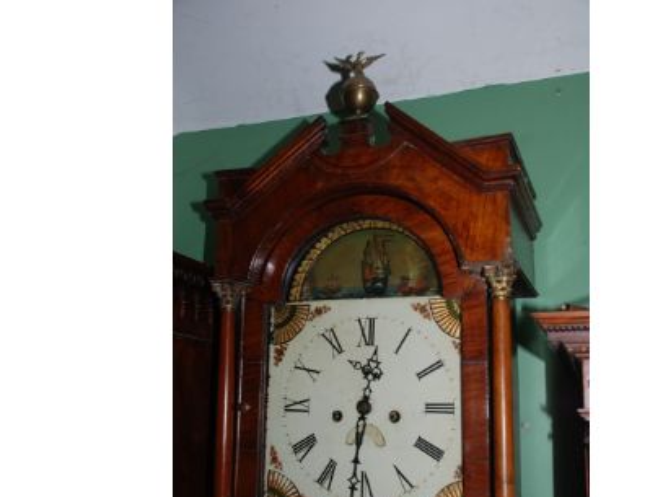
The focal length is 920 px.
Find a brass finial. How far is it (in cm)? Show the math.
Location: (355, 83)
Edge pixels: (351, 54), (360, 118)
Size in the image = √((360 − 351)² + (118 − 54)²) = 65 px
Actual size ≈ 10.0 cm
Depth = focal length × actual size / size in the image = 920 × 10.0 / 65 = 141.5 cm
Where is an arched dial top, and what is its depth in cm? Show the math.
Location: (365, 264)
Edge pixels: (295, 269), (432, 261)
Size in the image = √((432 − 295)² + (269 − 261)²) = 137 px
Actual size ≈ 21.2 cm
Depth = focal length × actual size / size in the image = 920 × 21.2 / 137 = 142.4 cm
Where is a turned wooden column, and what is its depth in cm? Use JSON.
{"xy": [504, 413], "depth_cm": 128.9}
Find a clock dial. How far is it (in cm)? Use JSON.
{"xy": [365, 413], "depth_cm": 137.5}
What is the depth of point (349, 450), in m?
1.376
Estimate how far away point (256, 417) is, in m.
1.429
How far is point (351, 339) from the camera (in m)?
1.405
